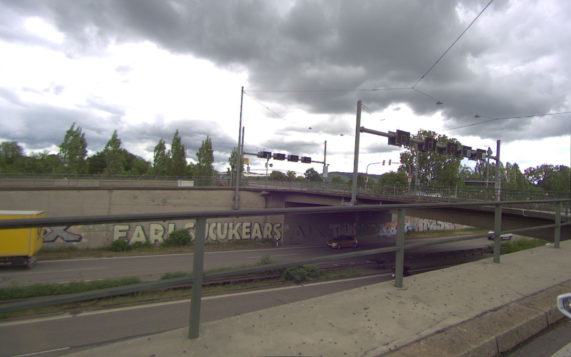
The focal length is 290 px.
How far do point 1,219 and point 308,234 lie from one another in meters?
30.7

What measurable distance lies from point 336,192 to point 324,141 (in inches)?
1506

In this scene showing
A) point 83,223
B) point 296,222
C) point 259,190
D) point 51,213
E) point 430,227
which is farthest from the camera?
point 430,227

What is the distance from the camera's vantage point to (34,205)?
25972mm

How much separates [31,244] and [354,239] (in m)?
31.7

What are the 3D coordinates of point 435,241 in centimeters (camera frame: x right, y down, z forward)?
(2202, 873, 4359)

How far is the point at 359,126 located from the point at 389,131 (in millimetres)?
3966

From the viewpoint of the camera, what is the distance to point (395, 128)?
89.5ft

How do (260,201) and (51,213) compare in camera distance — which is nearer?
(51,213)

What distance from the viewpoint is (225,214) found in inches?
1369

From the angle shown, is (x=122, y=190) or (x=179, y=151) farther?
(x=179, y=151)

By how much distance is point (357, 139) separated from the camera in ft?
82.4

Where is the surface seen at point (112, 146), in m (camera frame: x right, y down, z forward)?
(-22.81, -4.26, 38.22)

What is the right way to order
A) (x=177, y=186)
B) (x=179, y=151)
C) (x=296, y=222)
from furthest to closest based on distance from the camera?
(x=179, y=151), (x=296, y=222), (x=177, y=186)

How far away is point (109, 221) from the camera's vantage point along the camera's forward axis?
28813 mm

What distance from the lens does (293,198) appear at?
3623 centimetres

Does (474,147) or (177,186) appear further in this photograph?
(474,147)

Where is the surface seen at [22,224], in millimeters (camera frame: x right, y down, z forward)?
(-18953, 3036, 20925)

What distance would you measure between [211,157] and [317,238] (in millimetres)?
19970

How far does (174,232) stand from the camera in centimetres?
3122

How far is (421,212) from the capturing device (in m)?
21.5

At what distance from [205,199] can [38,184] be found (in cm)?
1488

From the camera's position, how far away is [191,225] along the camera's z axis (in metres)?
32.8
